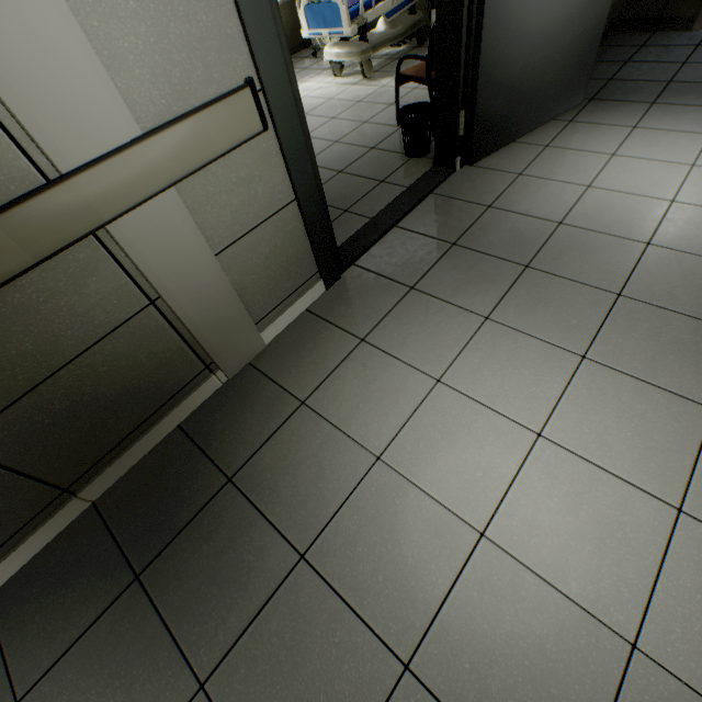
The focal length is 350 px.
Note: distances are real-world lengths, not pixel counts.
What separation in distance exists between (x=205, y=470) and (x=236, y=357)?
2.02ft

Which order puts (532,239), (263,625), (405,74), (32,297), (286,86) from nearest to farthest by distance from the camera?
(32,297) < (263,625) < (286,86) < (532,239) < (405,74)

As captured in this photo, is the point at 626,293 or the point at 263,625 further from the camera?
the point at 626,293

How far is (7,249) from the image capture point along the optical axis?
107 centimetres

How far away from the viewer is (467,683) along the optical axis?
3.61 ft

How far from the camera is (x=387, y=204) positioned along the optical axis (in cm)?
281

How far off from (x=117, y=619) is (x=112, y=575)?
175mm

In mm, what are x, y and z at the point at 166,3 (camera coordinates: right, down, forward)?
(-600, -1126, 1139)

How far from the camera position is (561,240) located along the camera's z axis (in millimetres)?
2248

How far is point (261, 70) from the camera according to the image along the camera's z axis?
1.43 m

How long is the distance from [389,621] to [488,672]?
1.08ft

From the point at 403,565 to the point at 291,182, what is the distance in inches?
70.8

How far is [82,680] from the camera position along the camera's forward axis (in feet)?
4.20

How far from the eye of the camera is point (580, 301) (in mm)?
1929

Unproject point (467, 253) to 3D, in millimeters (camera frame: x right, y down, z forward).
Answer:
(774, -643, 2326)

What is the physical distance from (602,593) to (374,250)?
2151mm

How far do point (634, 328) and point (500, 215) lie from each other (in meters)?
1.19

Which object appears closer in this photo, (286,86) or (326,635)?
(326,635)

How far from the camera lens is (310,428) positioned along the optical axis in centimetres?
174

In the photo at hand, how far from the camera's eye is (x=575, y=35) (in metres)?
2.74

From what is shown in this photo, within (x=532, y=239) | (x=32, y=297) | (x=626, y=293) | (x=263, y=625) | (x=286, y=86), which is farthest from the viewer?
(x=532, y=239)

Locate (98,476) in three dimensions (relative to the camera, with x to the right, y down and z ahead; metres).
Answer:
(-1.20, 0.60, 1.67)

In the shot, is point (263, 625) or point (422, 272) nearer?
point (263, 625)
